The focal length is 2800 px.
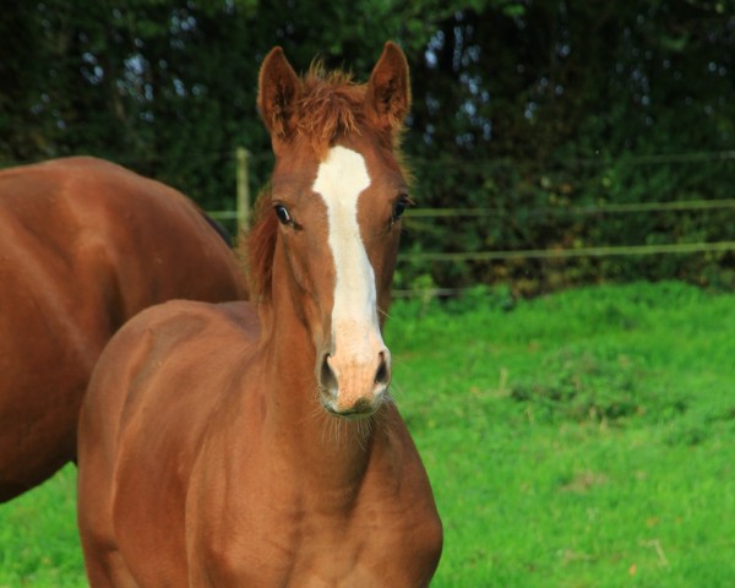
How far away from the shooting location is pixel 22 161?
24.5 m

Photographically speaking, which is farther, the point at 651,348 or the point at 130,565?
the point at 651,348

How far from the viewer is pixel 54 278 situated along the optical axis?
36.3 ft

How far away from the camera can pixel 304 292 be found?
6621mm

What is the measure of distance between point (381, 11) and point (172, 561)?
15133mm

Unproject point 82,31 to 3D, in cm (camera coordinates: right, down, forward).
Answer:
(-256, -236, 2512)

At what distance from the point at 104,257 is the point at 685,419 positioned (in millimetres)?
5210

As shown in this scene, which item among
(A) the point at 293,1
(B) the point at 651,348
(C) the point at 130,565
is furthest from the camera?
(A) the point at 293,1

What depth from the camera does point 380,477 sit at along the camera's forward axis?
6.81 meters

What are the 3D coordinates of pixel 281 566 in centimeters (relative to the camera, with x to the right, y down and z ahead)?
(-20, 65, 664)

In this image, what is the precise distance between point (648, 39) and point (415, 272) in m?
3.26

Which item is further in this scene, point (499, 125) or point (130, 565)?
point (499, 125)

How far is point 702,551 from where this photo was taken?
450 inches

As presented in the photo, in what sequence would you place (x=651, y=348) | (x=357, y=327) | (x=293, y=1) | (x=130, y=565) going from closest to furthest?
(x=357, y=327) < (x=130, y=565) < (x=651, y=348) < (x=293, y=1)

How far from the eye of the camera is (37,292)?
10937mm

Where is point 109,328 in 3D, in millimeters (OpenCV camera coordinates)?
(-1034, 140, 11234)

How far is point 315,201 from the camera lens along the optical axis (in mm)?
6453

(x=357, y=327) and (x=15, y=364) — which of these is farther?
(x=15, y=364)

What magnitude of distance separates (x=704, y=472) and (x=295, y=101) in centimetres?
729

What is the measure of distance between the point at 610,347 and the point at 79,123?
7.91 metres

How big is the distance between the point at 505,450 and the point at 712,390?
105 inches

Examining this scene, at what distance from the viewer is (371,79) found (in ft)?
22.6

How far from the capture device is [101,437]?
9211mm
